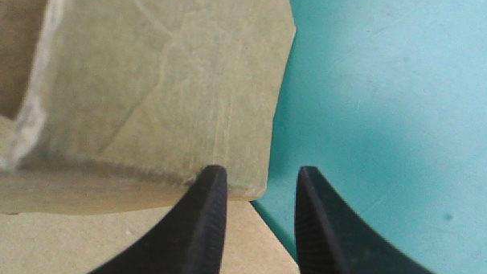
Please estimate how far the teal-green cover @ [402, 60] lies ahead of the gripper tips along its pointing axis.
[A] 3.3 cm
[B] 5.0 cm
[C] 11.6 cm
[D] 7.6 cm
C
Based on this wrist cam shot, is the teal-green cover @ [402, 60] left of where the TCP is now?
[A] No
[B] Yes
A
